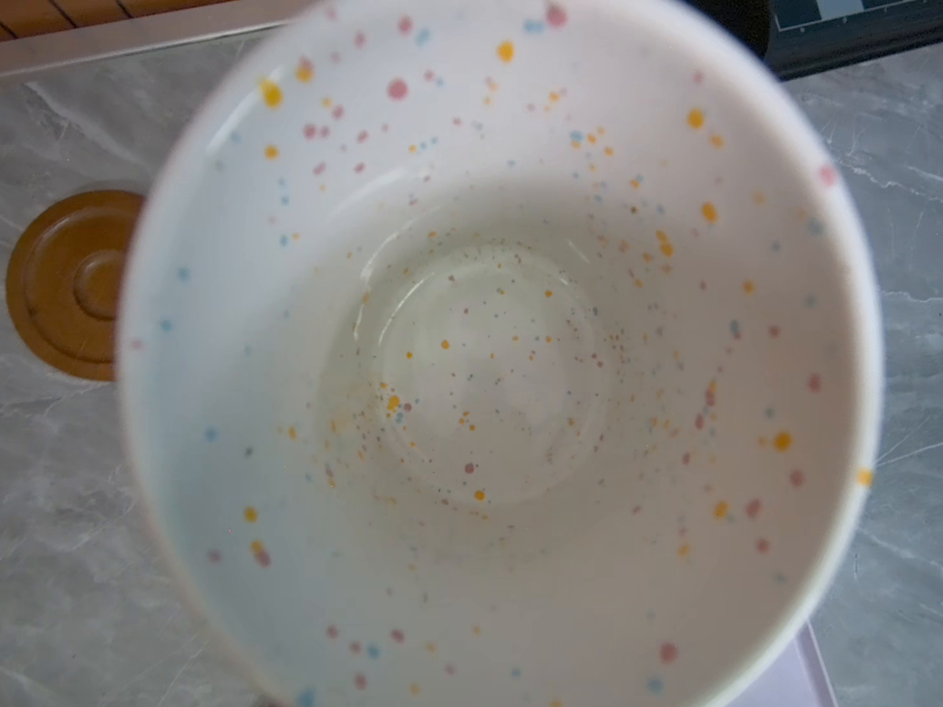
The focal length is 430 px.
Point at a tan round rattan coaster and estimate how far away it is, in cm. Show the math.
Position in the image: (66, 267)
Edge pixels: (53, 366), (82, 193)
Apparent span = √((82 - 53)² + (366 - 193)²) = 175 px
Physical span ≈ 10.0 cm
Depth = focal length · physical span / apparent span = 430 · 10.0 / 175 = 24.6 cm
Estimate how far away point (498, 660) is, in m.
0.075
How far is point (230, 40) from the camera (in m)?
0.293
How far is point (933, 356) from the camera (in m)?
0.348
